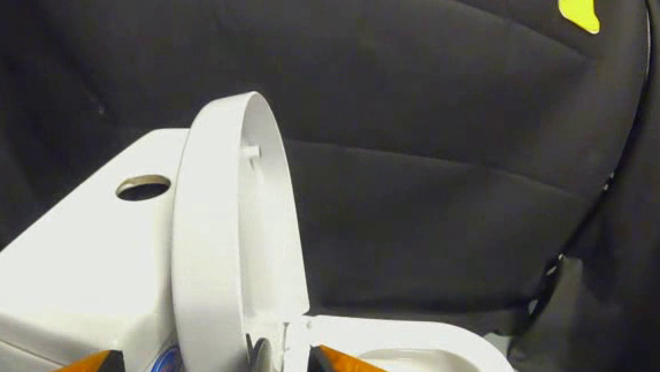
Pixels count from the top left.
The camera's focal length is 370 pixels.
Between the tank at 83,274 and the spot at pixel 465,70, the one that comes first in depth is the tank at 83,274.
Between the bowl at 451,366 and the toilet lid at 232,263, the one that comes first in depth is the toilet lid.
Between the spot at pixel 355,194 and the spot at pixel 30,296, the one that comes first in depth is the spot at pixel 30,296.
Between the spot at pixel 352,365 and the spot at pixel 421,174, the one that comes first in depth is the spot at pixel 352,365.
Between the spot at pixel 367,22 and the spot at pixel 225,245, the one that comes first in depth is the spot at pixel 225,245.
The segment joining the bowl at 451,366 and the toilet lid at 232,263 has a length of 0.57 metres.
